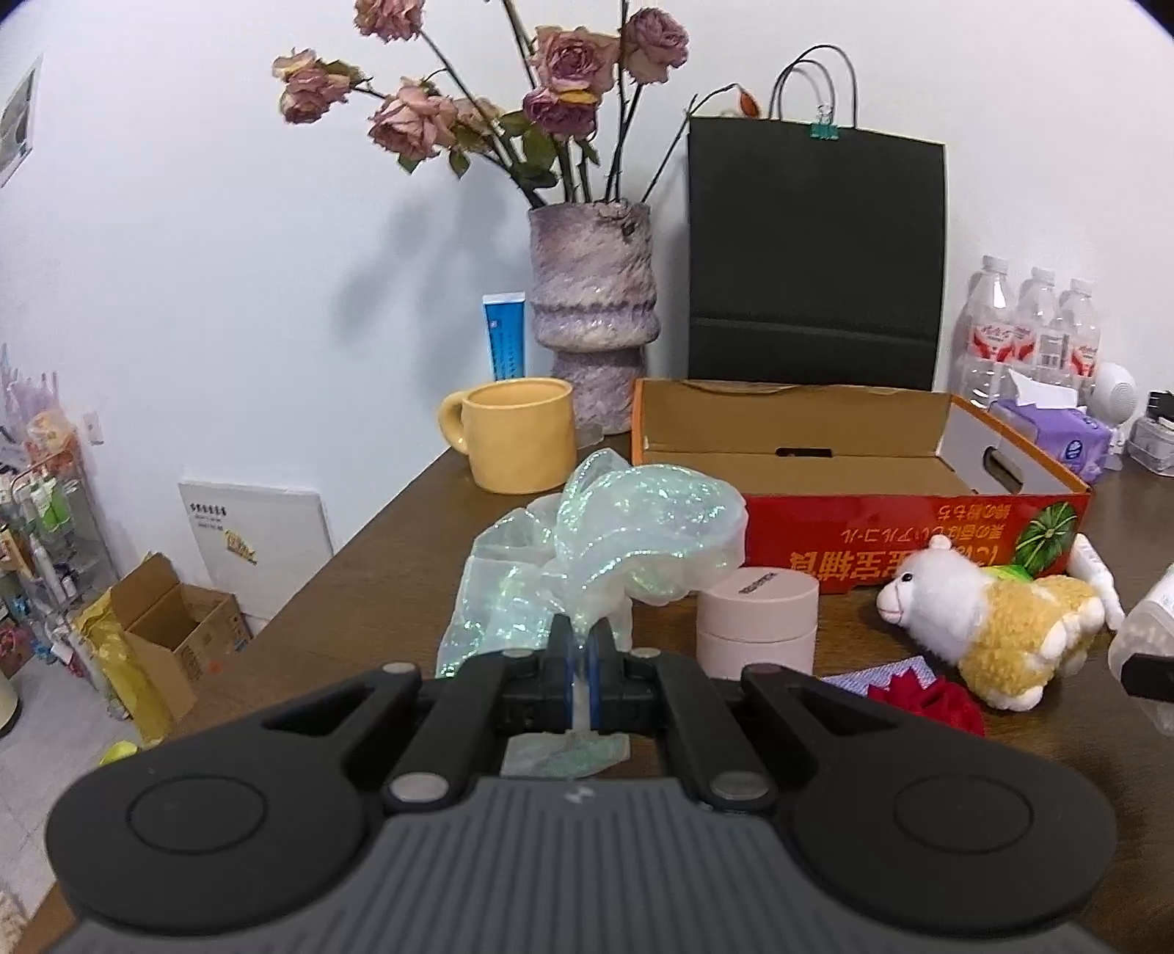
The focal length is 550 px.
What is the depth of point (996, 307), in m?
0.464
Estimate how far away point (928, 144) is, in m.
0.360
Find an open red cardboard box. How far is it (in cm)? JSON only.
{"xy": [910, 525], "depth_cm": 28.2}
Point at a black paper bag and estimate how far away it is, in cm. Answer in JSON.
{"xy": [815, 250], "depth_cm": 44.0}
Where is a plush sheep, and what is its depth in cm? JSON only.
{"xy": [991, 624], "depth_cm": 20.1}
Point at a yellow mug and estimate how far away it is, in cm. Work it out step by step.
Position in the image: (518, 434)
Edge pixels: (464, 441), (574, 432)
Span in the image = sqrt((574 - 464)**2 + (441 - 432)**2) = 110 px
Real span ~ 9.4 cm
Distance = focal length * real span / span in the image = 550 * 9.4 / 110 = 47.0 cm
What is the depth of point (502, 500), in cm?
45.4
